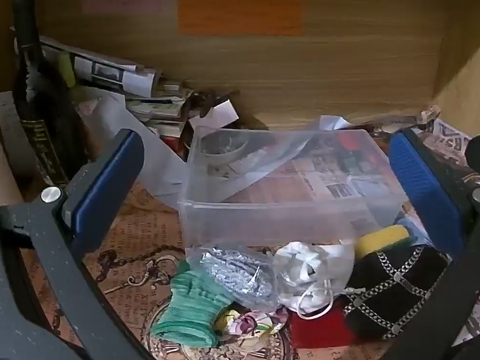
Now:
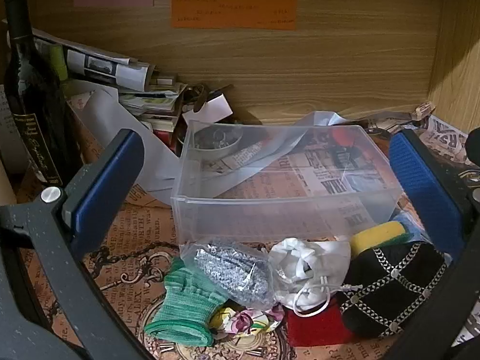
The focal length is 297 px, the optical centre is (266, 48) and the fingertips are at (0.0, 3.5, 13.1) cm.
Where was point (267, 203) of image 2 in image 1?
[274, 208]
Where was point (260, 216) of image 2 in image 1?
[267, 221]
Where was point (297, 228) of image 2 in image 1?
[303, 232]
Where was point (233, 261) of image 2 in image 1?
[238, 264]
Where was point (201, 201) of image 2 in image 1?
[208, 206]
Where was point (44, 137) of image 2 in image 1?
[53, 143]
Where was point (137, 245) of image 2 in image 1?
[144, 248]
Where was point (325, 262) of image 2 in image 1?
[329, 265]
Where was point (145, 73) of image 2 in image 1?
[152, 79]
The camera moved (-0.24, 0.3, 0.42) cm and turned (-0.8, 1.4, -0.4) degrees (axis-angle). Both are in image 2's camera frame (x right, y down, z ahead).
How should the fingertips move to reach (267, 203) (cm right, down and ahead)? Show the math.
In image 1: (274, 208)
Lens distortion: too large to triangulate
Depth ≈ 25.9 cm
Right of the camera ≈ 0.2 cm
Down from the camera ≈ 15.0 cm
Offset = (right, down, depth) − fingertips = (0.2, 15.0, 25.9) − (0.0, 3.5, 13.1) = (0.2, 11.5, 12.8) cm
Between the fingers? no
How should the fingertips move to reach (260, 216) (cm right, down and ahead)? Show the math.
In image 1: (267, 221)
Lens distortion: too large to triangulate
Depth ≈ 26.4 cm
Right of the camera ≈ -0.5 cm
Down from the camera ≈ 16.9 cm
Offset = (right, down, depth) − fingertips = (-0.5, 16.9, 26.4) − (0.0, 3.5, 13.1) = (-0.5, 13.4, 13.3) cm
Between the fingers? no
